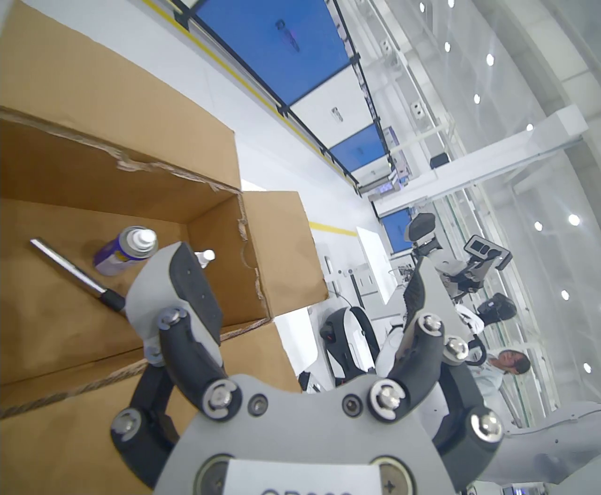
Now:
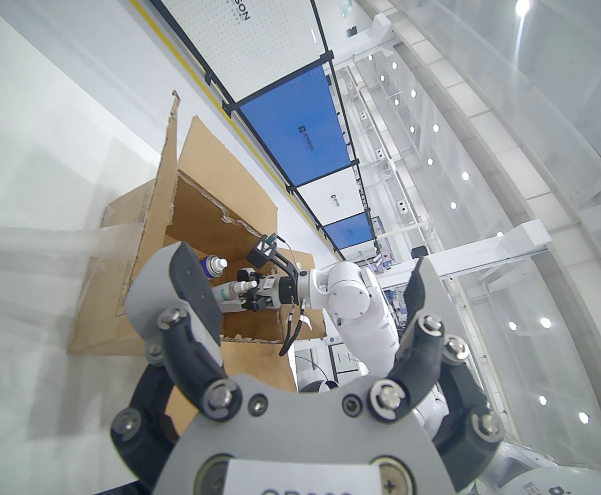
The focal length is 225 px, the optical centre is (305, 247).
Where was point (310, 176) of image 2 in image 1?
[304, 88]
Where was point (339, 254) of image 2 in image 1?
[351, 177]
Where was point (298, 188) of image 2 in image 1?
[292, 107]
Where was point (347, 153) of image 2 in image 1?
[345, 53]
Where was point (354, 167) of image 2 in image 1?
[355, 68]
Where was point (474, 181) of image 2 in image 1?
[501, 65]
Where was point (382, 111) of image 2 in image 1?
out of view
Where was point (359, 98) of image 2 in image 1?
out of view
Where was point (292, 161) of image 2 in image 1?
[278, 74]
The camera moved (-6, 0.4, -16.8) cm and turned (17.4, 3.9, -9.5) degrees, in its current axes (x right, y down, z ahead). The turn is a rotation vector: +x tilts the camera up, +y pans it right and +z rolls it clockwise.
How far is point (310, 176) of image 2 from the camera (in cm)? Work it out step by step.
Match in image 1: (304, 88)
Lens distortion: small
Without the rotation = (304, 88) rotated by (-17.4, -3.9, 9.5) degrees = (307, 175)
Parallax in x = 307 - 310 = -3 px, too small to triangulate
Depth: about 341.0 cm
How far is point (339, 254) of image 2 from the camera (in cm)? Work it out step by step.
Match in image 1: (351, 177)
Lens distortion: small
Without the rotation = (351, 177) rotated by (-17.4, -3.9, 9.5) degrees = (338, 254)
Parallax in x = 338 - 339 = -1 px, too small to triangulate
Depth: about 604.9 cm
